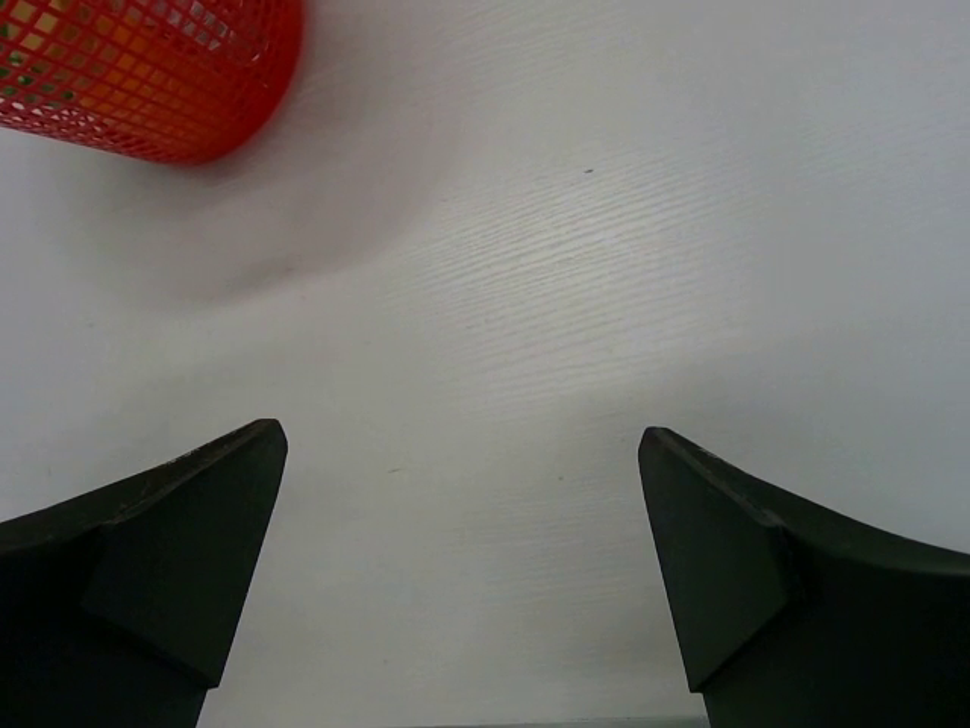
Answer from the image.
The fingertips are 19 centimeters off the table.
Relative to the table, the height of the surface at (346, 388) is 0 centimeters.
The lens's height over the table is 33 centimeters.
